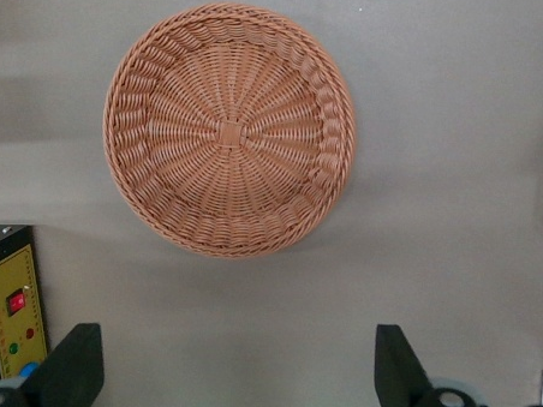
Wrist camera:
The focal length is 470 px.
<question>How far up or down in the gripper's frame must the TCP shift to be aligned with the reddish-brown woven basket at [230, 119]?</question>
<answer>Up: 6.1 centimetres.</answer>
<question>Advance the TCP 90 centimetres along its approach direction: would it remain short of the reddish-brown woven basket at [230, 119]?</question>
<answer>No.</answer>
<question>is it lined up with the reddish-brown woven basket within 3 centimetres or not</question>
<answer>No.</answer>
